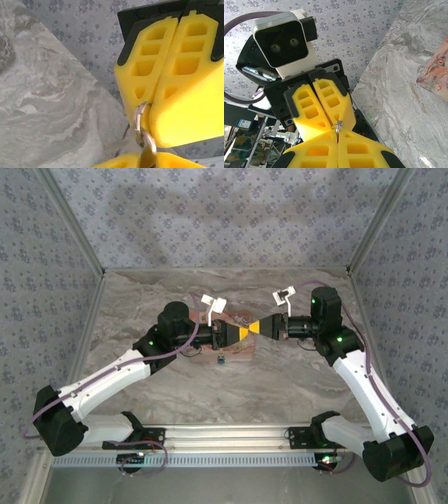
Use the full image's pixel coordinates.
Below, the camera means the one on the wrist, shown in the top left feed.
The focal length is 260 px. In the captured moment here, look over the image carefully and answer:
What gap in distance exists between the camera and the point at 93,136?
1.875 feet

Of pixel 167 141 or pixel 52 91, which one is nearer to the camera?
pixel 167 141

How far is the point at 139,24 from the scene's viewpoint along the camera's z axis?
137mm

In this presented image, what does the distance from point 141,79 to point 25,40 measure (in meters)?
0.537

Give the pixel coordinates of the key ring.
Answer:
(138, 114)

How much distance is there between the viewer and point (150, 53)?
0.393 ft

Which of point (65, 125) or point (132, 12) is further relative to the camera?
point (65, 125)

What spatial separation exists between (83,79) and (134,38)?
53.7cm

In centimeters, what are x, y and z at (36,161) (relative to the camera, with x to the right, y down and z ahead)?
(-12.3, 12.8, 44.9)

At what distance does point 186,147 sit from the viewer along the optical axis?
2.536 feet

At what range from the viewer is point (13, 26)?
0.591m

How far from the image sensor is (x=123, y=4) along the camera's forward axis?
64.4cm

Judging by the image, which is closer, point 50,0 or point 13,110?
point 13,110

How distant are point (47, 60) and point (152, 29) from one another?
19.95 inches

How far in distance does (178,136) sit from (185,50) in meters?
0.039

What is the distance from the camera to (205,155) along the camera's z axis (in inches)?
30.21

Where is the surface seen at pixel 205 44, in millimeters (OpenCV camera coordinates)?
(39, -16, 103)

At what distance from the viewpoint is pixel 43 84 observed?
0.556 m
